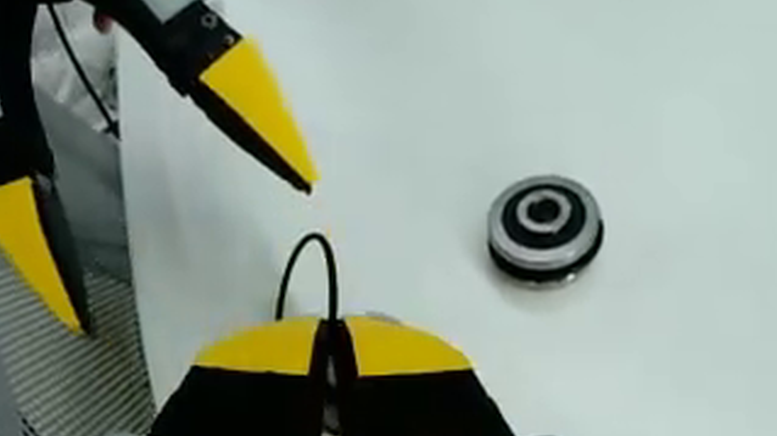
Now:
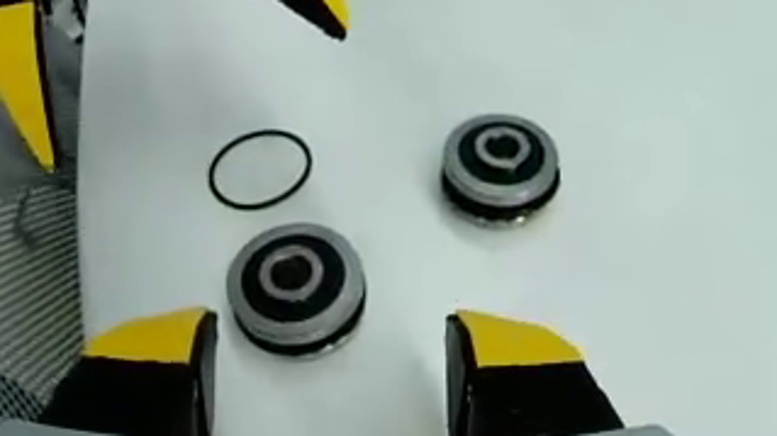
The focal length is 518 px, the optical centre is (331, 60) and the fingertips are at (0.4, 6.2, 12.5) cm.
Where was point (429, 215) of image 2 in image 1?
[481, 286]
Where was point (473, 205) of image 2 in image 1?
[522, 272]
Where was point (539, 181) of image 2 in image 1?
[584, 238]
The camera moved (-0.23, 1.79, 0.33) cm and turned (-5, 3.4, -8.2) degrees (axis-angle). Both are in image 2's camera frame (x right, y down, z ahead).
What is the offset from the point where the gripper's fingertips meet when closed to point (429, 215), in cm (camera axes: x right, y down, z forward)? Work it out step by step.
Match in image 1: (481, 286)
Lens distortion: too large to triangulate
Depth by eye ≈ 17.8 cm
Right of the camera ≈ 3.5 cm
Down from the camera ≈ 5.6 cm
Offset = (right, down, depth) − fingertips = (3.5, 5.6, 17.8) − (0.4, 6.2, 12.5) = (3.1, -0.6, 5.3) cm
Between the fingers? no
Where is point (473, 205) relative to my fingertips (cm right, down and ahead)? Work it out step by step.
Match in image 1: (522, 272)
Lens distortion: too large to triangulate
Depth by eye ≈ 16.5 cm
Right of the camera ≈ 4.8 cm
Down from the camera ≈ 4.9 cm
Offset = (right, down, depth) − fingertips = (4.8, 4.9, 16.5) − (0.4, 6.2, 12.5) = (4.4, -1.3, 4.0) cm
Between the fingers? no
